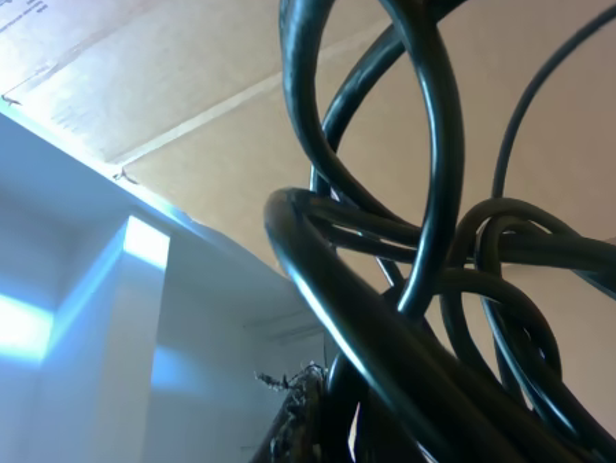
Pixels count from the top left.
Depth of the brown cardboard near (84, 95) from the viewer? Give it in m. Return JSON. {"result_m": 0.541}
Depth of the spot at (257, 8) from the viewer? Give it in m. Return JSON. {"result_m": 0.452}
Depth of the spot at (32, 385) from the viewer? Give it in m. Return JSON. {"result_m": 2.742}
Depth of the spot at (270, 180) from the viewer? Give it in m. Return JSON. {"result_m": 0.677}
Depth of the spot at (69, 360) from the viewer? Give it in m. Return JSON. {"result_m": 2.719}
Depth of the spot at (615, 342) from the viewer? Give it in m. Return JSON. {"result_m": 0.842}
